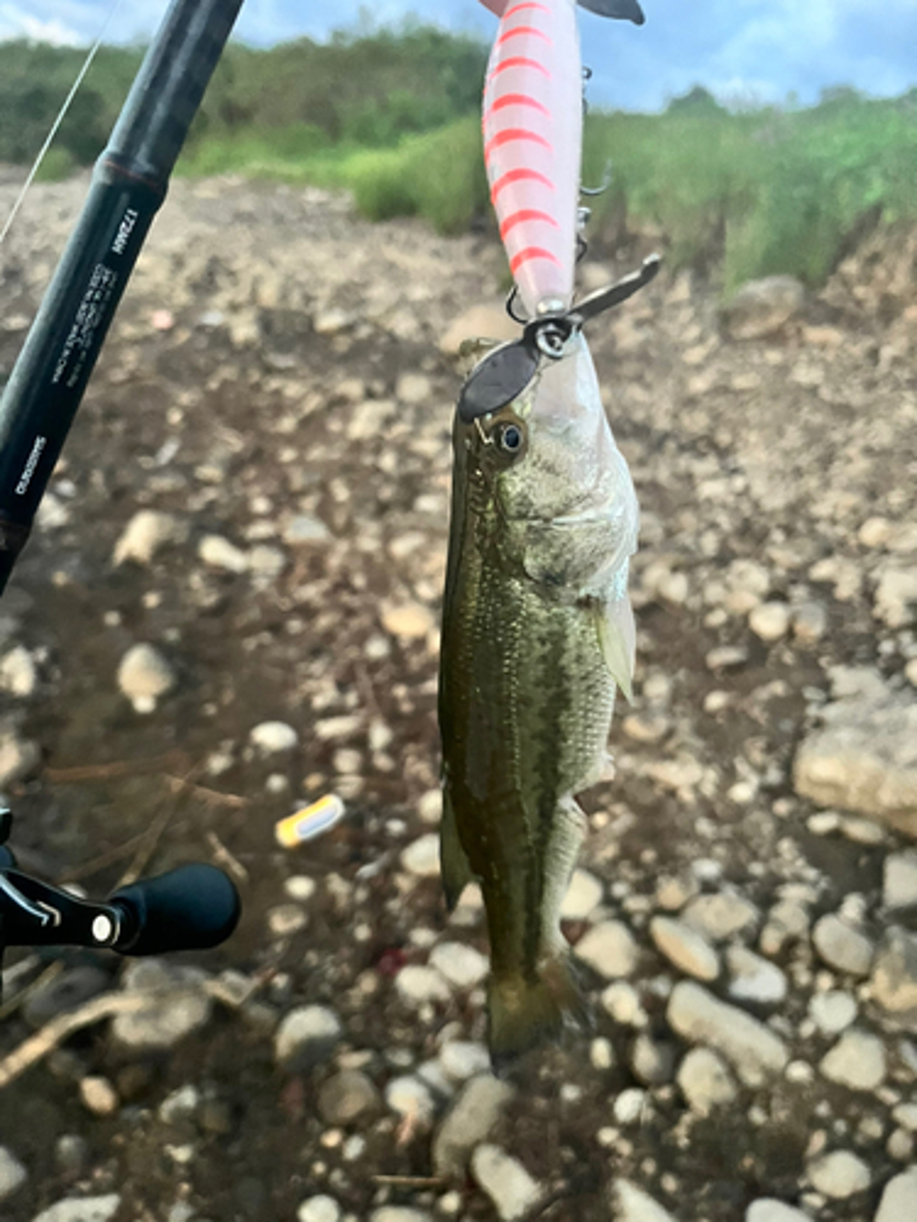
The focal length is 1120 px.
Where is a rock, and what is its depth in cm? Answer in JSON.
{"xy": [727, 1032], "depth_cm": 68.6}
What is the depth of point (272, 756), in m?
0.905
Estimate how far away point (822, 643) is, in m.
0.956
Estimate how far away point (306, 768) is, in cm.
89.9
